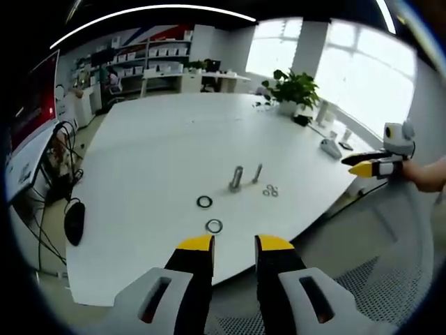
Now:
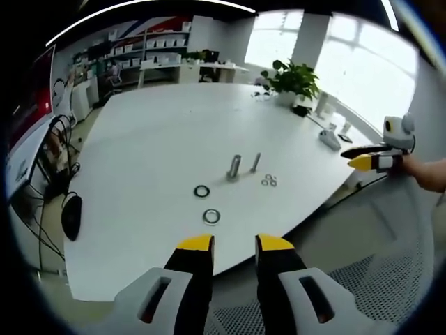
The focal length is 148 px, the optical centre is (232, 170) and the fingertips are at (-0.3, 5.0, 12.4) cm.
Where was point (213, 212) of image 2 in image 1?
[216, 222]
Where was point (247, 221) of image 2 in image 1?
[249, 230]
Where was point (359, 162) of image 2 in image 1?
[360, 169]
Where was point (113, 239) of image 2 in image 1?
[116, 246]
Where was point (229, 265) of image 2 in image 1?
[230, 274]
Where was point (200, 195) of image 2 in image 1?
[203, 206]
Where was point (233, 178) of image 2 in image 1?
[236, 188]
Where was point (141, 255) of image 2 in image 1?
[143, 261]
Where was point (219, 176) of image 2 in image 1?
[221, 186]
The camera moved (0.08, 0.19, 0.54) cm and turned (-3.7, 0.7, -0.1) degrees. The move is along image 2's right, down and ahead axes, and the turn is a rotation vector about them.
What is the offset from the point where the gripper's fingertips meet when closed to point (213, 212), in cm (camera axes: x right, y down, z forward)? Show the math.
Same point in image 1: (216, 222)
Lens distortion: small
Without the rotation = (216, 222) rotated by (3.7, -0.7, 0.1) degrees = (214, 212)
Parallax in x = 214 - 213 = 1 px, too small to triangulate
Depth by eye: about 28.8 cm
Right of the camera: about -3.7 cm
Down from the camera: about 8.4 cm
Offset = (right, down, depth) - fingertips = (-3.7, 8.4, 28.8) - (-0.3, 5.0, 12.4) = (-3.4, 3.4, 16.4) cm
Would the fingertips close on that exact spot? no
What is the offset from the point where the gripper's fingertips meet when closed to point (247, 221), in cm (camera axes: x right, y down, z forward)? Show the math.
Same point in image 1: (249, 230)
Lens distortion: small
Without the rotation = (249, 230) rotated by (3.7, -0.7, 0.1) degrees = (247, 219)
Parallax in y = 219 - 221 = -2 px, too small to triangulate
Depth by eye: about 28.7 cm
Right of the camera: about 3.1 cm
Down from the camera: about 10.3 cm
Offset = (right, down, depth) - fingertips = (3.1, 10.3, 28.7) - (-0.3, 5.0, 12.4) = (3.4, 5.3, 16.3) cm
Would the fingertips close on that exact spot? no
